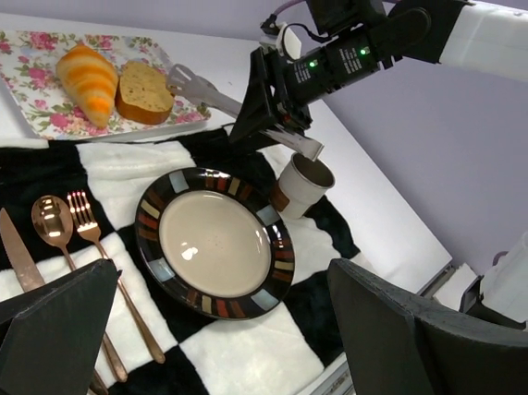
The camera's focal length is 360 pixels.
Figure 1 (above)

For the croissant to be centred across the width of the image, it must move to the right.
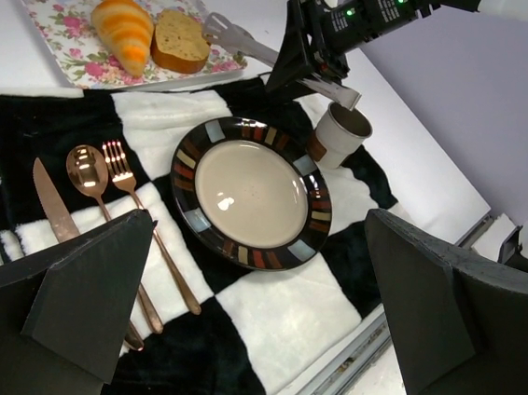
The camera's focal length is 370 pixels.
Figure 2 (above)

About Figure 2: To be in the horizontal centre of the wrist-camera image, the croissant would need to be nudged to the right.
